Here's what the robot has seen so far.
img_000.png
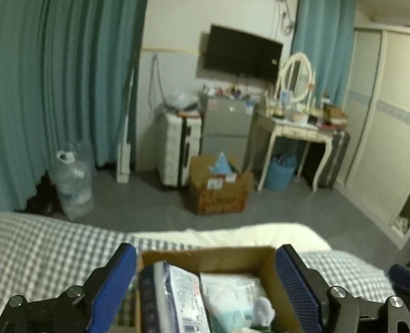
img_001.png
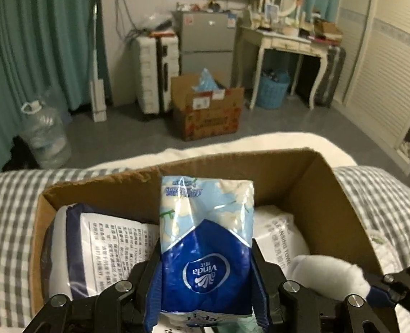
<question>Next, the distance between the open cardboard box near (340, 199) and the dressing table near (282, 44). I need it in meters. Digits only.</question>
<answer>1.76</answer>
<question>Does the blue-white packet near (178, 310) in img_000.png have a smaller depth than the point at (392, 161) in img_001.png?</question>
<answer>yes</answer>
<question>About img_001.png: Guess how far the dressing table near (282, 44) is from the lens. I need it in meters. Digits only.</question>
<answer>1.50</answer>
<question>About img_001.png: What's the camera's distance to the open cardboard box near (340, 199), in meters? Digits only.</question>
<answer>0.15</answer>
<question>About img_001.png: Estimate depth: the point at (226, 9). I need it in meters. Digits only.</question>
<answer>1.56</answer>
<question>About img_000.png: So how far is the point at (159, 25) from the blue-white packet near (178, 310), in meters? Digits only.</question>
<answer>2.03</answer>
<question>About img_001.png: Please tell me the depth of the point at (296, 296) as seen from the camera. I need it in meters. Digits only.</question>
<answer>0.07</answer>
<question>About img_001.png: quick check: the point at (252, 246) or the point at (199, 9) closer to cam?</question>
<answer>point at (252, 246)</answer>
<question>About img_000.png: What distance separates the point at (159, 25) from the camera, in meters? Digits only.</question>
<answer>1.64</answer>
